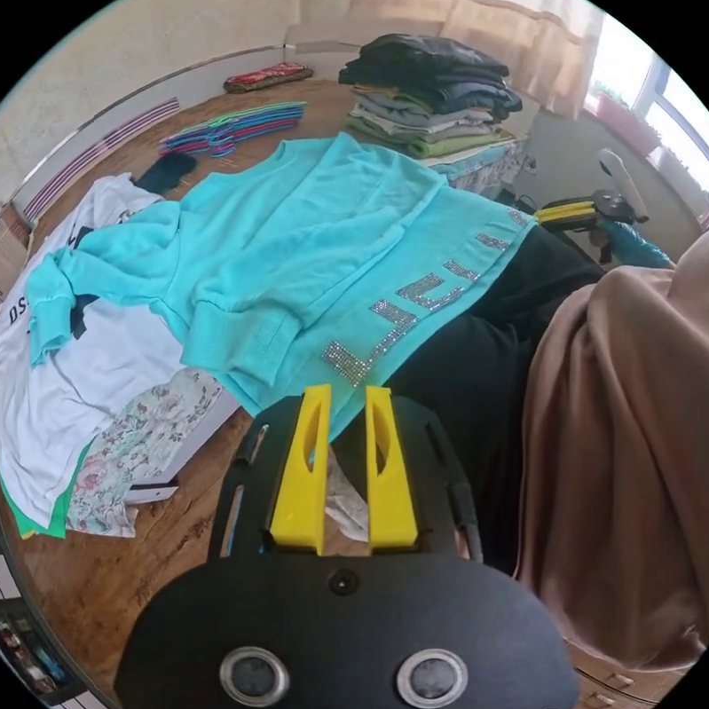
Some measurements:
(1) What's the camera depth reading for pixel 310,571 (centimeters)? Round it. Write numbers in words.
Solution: four centimetres
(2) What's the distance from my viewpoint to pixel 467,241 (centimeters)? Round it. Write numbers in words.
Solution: thirty-four centimetres
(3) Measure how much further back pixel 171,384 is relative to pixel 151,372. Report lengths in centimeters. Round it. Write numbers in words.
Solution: ten centimetres
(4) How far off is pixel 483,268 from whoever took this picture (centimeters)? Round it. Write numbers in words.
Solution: thirty centimetres
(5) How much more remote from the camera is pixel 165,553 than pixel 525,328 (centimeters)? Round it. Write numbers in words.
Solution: forty-two centimetres
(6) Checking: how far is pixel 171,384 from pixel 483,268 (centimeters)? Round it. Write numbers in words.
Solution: sixty-one centimetres
